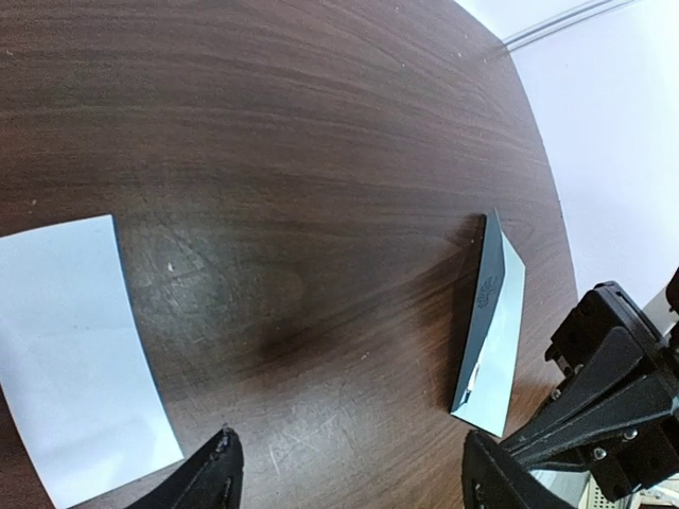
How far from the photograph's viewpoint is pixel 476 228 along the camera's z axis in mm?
354

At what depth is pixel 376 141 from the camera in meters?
0.27

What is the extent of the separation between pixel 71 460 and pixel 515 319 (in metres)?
0.42

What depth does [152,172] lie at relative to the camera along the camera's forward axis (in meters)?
0.15

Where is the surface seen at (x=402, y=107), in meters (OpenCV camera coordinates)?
(0.049, -0.143, 0.302)

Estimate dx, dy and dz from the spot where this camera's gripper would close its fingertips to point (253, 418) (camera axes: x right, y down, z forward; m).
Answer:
(-0.050, 0.025, 0.073)

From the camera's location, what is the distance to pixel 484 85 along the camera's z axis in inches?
18.45

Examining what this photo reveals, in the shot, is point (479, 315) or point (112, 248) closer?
point (112, 248)

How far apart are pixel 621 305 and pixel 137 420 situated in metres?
0.23

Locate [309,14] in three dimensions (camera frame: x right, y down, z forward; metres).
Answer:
(-0.032, -0.205, 0.242)

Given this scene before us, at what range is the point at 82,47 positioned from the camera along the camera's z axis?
0.415ft

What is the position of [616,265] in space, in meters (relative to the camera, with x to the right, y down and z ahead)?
(0.564, 0.001, 0.607)

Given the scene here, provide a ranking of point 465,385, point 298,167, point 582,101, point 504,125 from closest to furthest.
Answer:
point 298,167
point 465,385
point 504,125
point 582,101

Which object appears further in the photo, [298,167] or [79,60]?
[298,167]

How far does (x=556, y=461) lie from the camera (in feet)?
0.39

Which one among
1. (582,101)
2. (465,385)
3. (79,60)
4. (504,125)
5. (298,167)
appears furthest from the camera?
(582,101)

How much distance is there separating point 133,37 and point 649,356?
29.9cm

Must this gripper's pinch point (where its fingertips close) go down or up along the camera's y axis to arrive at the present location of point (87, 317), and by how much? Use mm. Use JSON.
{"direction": "up", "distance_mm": 31}

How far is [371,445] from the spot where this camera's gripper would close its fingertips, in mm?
139

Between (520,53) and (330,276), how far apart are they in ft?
2.70

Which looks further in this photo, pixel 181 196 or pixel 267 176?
pixel 267 176

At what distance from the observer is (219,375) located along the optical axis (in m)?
0.16

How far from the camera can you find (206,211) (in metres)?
0.17

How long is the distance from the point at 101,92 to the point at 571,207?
2.655ft

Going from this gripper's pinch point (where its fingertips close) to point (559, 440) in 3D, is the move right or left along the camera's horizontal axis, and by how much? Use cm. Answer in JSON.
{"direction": "right", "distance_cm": 7.4}

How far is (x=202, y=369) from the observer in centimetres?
15.4

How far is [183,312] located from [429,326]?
7.32 inches
